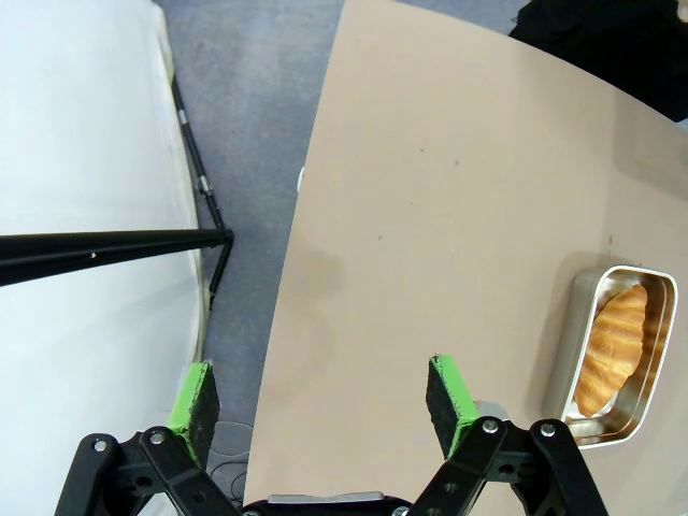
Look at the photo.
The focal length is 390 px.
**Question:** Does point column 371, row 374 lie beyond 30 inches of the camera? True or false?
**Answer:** false

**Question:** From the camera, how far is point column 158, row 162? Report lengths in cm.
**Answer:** about 119.2 centimetres

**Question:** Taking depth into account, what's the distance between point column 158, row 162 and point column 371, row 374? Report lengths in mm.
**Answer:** about 1141 millimetres

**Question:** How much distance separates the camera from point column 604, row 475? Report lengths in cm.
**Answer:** about 36.8 centimetres

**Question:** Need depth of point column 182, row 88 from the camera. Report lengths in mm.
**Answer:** about 1293 millimetres

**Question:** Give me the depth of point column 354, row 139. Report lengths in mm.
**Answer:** about 333 millimetres

